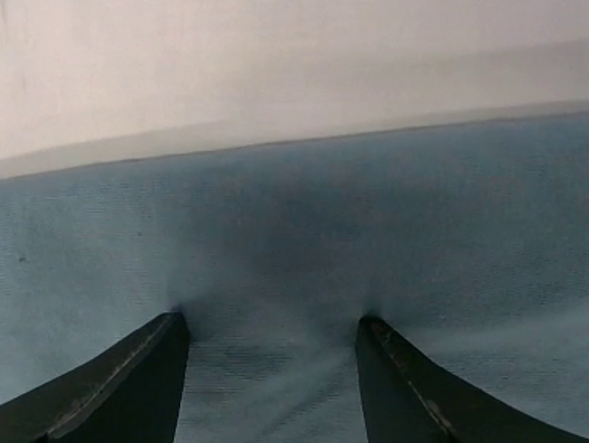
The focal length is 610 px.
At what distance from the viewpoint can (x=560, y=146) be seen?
12.0 cm

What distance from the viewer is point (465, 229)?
0.129m

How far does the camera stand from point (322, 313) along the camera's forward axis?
5.67 inches

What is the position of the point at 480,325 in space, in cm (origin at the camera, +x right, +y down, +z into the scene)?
(4.3, 2.4, 13.8)

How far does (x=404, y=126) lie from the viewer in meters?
0.126

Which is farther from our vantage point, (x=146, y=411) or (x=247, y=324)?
(x=247, y=324)

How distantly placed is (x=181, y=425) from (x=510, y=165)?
10.8 cm

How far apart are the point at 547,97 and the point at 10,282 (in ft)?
0.432

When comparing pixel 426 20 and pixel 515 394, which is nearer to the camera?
pixel 426 20

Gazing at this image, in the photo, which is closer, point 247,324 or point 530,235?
point 530,235

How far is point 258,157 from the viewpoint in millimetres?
131

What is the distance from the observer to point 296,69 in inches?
4.91

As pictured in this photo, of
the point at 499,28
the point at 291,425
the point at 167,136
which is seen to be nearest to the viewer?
the point at 499,28

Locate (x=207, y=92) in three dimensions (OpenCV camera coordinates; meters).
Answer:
(-0.018, -0.027, 0.130)

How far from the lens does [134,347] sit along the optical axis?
0.118 meters

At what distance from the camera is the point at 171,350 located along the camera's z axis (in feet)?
0.449

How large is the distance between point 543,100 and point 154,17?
0.079m

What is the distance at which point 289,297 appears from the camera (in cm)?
14.3

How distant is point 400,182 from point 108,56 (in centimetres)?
6.7

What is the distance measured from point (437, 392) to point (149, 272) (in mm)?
79

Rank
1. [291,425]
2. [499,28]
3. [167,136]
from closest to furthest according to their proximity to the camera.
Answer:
1. [499,28]
2. [167,136]
3. [291,425]

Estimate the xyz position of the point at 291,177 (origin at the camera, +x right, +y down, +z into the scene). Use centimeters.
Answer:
(-0.1, -0.9, 13.1)

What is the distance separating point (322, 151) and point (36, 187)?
6.8cm
